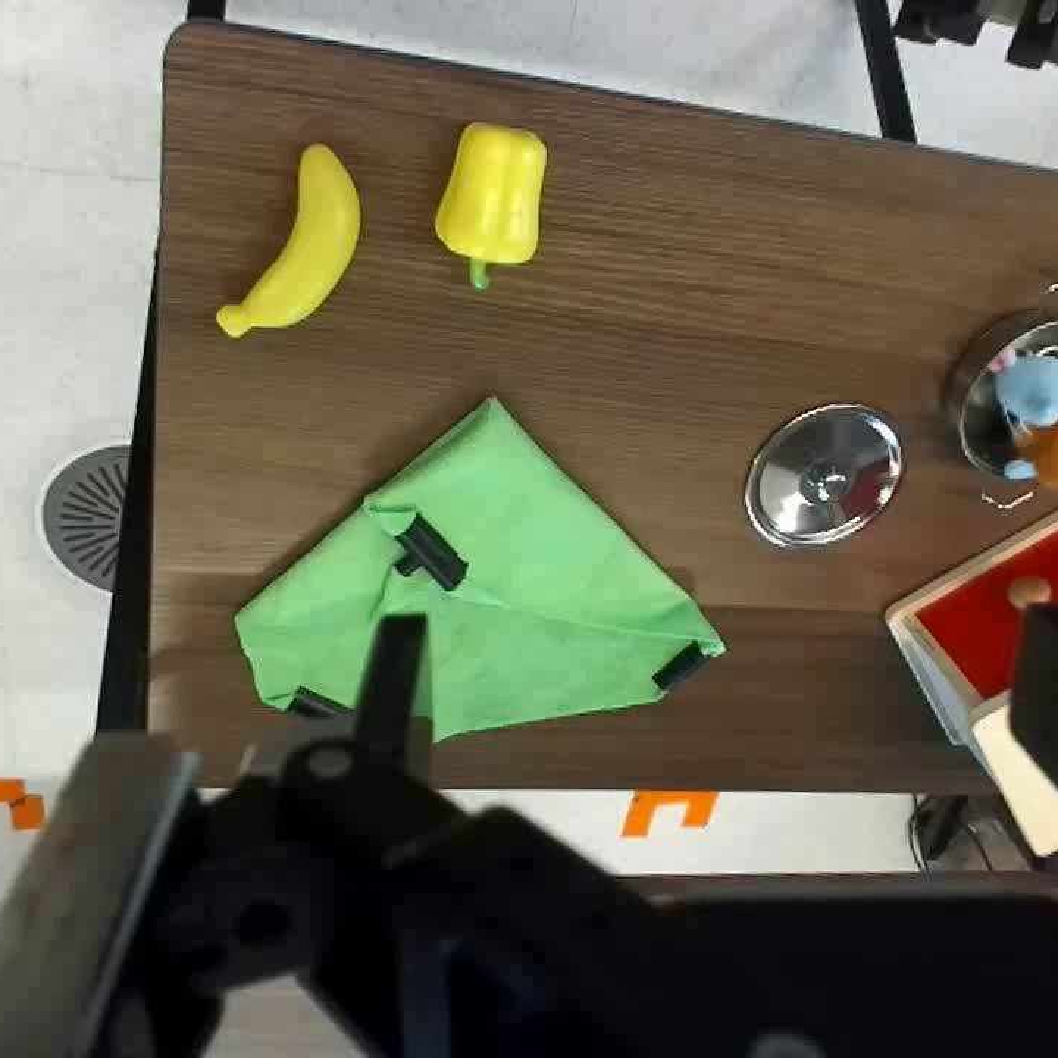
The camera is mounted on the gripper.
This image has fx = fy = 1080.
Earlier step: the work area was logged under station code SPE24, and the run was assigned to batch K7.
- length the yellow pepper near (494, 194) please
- 7.7 centimeters end to end.
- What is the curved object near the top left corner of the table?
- A yellow toy banana
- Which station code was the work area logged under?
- The work area was logged under station code SPE24.
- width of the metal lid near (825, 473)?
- It measures about 9.5 centimeters.
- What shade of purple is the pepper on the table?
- Yellow
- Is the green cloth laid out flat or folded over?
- The green cloth is partly folded over on itself.
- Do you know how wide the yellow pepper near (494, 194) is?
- About 4.7 centimeters, judging by the image.
